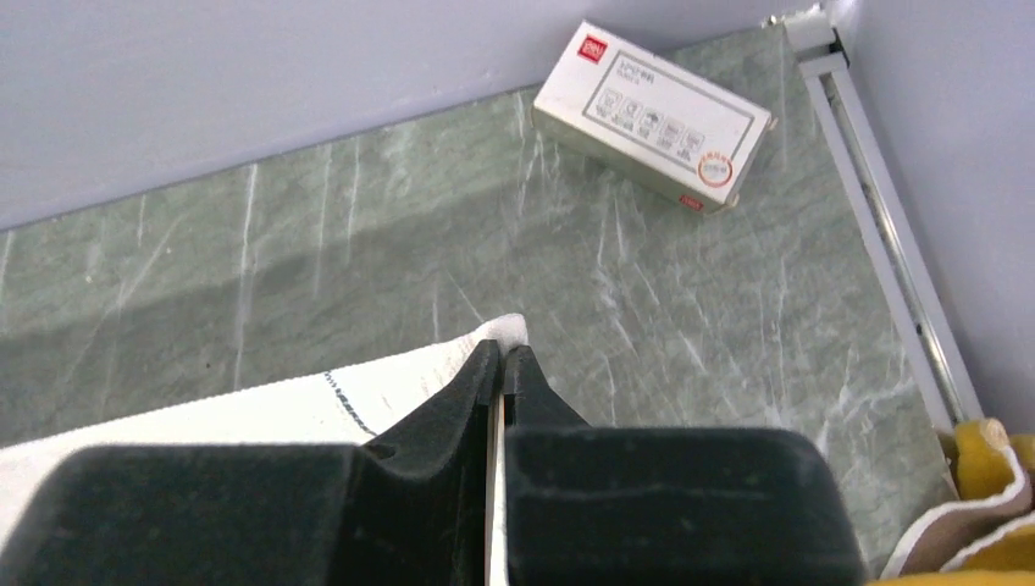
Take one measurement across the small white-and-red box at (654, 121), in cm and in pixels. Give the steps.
Real span ≈ 11.3 cm
Opposite edges: (552, 71), (749, 169)
Span in the image = √((749 − 552)² + (169 − 71)²) = 220 px
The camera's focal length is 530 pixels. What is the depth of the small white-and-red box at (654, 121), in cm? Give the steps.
Depth = focal length × real span ÷ span in the image = 530 × 11.3 ÷ 220 = 27.2 cm
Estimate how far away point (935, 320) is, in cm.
28.6
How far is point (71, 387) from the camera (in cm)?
29.6
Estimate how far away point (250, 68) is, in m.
0.248
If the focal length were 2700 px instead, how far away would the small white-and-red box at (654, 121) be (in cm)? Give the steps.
Depth = focal length × real span ÷ span in the image = 2700 × 11.3 ÷ 220 = 138.7 cm
